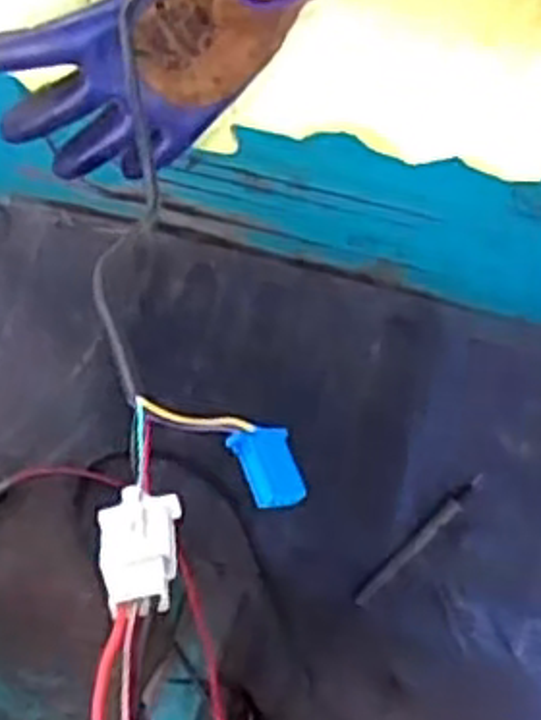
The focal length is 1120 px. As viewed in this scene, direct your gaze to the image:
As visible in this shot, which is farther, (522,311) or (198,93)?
(522,311)

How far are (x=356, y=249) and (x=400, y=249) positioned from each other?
1.56 inches

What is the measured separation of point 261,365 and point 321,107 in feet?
1.361

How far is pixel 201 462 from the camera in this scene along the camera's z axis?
3.101 ft

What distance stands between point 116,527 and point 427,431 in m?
0.675

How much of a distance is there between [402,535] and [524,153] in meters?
0.426

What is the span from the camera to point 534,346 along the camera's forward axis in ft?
3.031

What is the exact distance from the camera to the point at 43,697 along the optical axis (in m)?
0.924

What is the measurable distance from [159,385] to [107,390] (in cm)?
4.5

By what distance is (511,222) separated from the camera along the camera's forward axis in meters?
0.747

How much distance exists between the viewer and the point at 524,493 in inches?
36.22

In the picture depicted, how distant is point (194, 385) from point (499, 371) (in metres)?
0.255

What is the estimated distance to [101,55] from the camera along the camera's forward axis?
21.27 inches

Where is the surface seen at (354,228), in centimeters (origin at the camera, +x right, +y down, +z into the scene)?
(6.3, -9.8, 82.7)

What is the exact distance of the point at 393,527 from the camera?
0.933 meters

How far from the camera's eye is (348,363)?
0.962 meters

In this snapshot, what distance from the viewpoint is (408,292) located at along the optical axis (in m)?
0.924

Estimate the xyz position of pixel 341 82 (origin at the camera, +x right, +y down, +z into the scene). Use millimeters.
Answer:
(37, -145, 569)

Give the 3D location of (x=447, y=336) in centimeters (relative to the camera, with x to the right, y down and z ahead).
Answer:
(14.7, -2.1, 94.4)
